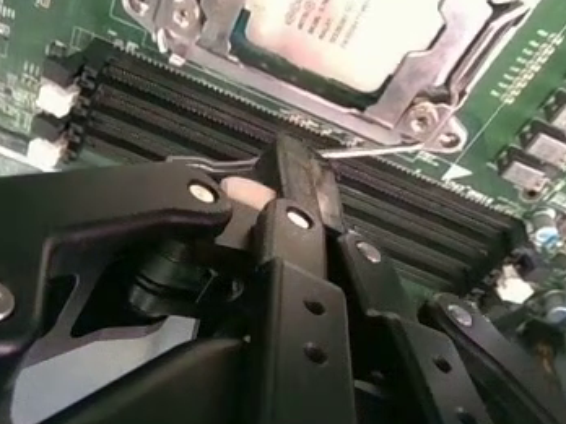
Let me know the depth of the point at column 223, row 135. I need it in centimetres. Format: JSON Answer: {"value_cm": 19.5}
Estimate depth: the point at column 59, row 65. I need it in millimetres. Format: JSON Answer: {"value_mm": 169}
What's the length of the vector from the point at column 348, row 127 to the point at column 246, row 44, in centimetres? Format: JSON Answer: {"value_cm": 4.0}
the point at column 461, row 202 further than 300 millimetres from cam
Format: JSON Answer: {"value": false}
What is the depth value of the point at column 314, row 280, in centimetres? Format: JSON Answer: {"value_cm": 9.9}
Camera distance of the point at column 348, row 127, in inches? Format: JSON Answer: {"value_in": 7.5}
